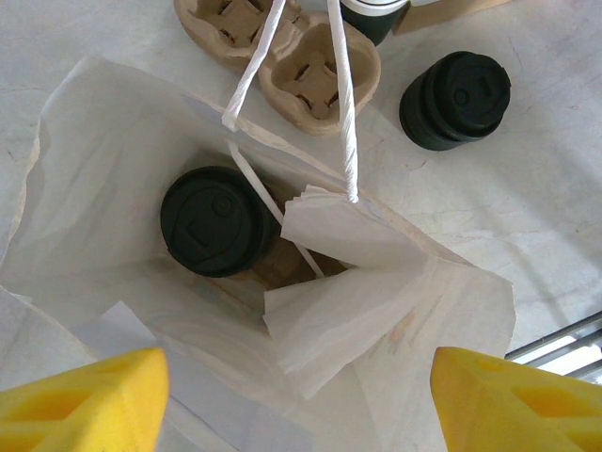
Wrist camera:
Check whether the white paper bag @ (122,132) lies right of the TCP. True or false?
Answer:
false
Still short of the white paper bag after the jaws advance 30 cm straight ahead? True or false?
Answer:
false
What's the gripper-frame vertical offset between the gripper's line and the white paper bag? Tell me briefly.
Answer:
2.9 cm up in the tool frame.
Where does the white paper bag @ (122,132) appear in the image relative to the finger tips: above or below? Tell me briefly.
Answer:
The white paper bag @ (122,132) appears above the finger tips in the image.
